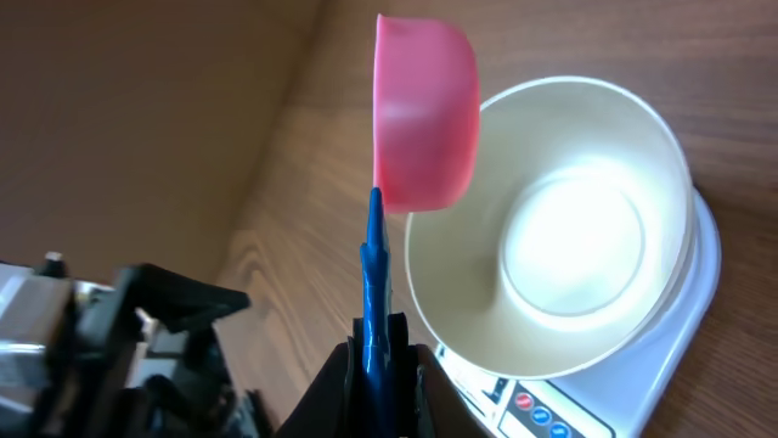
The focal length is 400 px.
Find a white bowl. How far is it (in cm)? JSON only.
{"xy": [543, 263], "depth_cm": 26.6}
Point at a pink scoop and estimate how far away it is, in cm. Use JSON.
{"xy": [426, 79], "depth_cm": 12.4}
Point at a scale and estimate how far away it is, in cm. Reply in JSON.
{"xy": [598, 402], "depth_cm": 23.2}
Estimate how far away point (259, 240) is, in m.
0.778
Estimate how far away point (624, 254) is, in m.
0.225
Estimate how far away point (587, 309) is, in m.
0.234
